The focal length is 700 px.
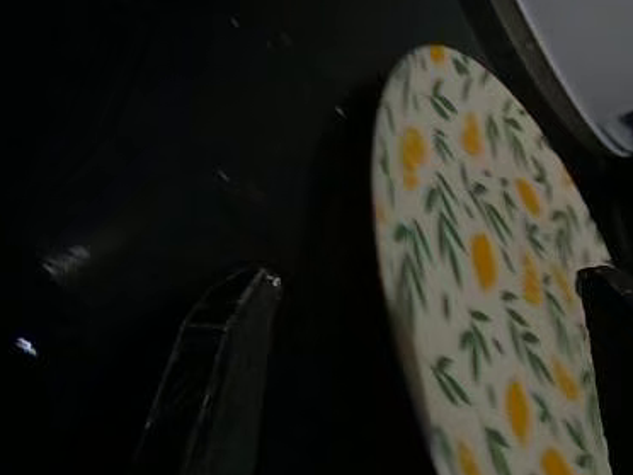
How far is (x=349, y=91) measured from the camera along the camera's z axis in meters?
0.207

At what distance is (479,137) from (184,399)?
19.4 cm

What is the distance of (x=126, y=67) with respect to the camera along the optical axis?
0.130 m

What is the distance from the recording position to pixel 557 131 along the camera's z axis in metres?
0.364

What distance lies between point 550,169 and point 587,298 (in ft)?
0.661

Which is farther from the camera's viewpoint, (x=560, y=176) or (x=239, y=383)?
(x=560, y=176)

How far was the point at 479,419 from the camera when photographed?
17.4cm

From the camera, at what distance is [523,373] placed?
0.209m

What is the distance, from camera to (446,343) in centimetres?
17.2

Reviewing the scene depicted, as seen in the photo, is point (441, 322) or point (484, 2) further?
point (484, 2)

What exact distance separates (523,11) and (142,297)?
285mm

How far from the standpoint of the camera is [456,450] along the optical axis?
15.5 cm

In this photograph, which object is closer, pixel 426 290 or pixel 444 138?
pixel 426 290

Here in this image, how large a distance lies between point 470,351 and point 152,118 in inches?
4.10

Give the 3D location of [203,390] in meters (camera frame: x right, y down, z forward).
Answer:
(-0.012, 0.017, 0.077)

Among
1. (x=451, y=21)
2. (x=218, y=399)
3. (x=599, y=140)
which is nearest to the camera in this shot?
(x=218, y=399)

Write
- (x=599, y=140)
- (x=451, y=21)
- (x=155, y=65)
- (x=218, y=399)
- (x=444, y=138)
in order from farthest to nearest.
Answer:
(x=599, y=140) > (x=451, y=21) > (x=444, y=138) > (x=155, y=65) > (x=218, y=399)

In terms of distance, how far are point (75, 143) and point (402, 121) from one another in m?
0.098

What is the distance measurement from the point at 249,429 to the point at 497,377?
12.1cm

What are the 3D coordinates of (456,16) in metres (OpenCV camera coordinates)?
(0.061, -0.097, 0.296)

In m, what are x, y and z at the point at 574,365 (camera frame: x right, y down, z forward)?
(0.094, 0.046, 0.245)

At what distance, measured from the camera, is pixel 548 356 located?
0.760 ft

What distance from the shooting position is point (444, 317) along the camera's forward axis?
0.176 meters
